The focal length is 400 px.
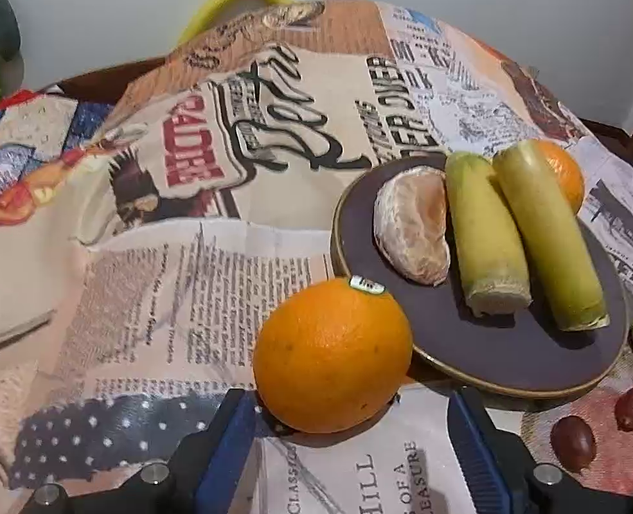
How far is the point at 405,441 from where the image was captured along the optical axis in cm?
15.0

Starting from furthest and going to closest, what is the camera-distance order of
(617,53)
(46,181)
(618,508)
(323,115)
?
(617,53) > (323,115) > (46,181) > (618,508)

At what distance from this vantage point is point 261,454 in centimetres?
14.3

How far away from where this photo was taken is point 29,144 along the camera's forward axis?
616mm

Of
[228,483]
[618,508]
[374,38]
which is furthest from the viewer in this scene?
[374,38]

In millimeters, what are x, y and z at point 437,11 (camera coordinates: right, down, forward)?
(440, -976, 1278)

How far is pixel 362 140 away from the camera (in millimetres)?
320

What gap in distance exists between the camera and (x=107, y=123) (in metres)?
0.461

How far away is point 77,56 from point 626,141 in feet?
9.171

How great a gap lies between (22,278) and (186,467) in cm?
22.1

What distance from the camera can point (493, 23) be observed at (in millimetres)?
1323

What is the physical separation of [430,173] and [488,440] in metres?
0.207

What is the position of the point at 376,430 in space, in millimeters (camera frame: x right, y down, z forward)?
(25, 73, 153)

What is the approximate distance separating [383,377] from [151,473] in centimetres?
8.3

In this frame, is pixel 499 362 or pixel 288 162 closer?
pixel 499 362

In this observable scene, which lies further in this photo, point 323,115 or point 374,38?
point 374,38

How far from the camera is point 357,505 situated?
0.129 metres

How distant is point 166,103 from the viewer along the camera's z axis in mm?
425

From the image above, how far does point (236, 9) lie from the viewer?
117.4 cm

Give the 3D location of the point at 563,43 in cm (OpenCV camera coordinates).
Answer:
(111.0, -104.4, 138.3)

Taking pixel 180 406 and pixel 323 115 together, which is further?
pixel 323 115

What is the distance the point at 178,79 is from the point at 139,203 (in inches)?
13.53

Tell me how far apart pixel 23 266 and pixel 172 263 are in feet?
0.424
